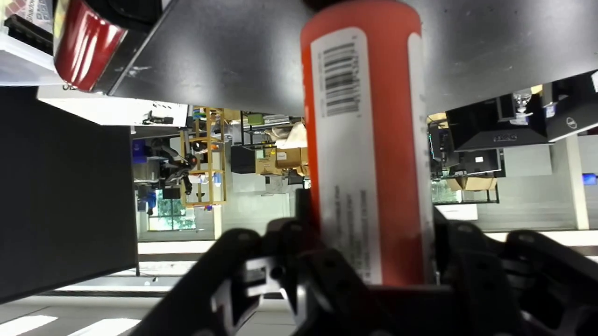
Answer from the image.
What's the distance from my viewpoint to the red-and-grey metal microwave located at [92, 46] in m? approx. 0.17 m
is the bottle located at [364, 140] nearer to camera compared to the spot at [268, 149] yep
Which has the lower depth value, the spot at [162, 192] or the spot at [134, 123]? the spot at [134, 123]
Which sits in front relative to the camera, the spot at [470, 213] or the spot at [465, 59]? the spot at [465, 59]
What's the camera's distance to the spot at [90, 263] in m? approx. 1.49 m
